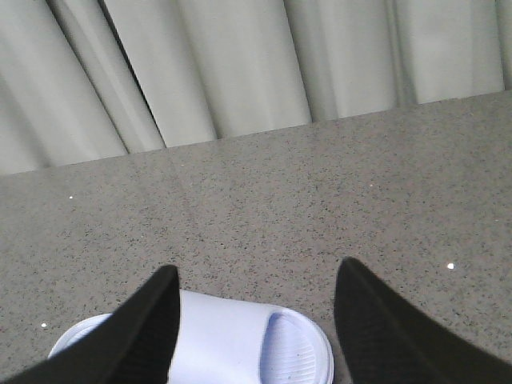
Lateral offset direction of the slipper at pixel (234, 342) relative to the TCP: left or right? Answer: Should be left.
What's the forward offset of the slipper at pixel (234, 342) from the fingertips along the tool axis? Answer: Still 5.1 inches.
Please tell me how far I should go up or down in the end effector's frame to center on the slipper at pixel (234, 342). Answer: Just 5.4 inches down.
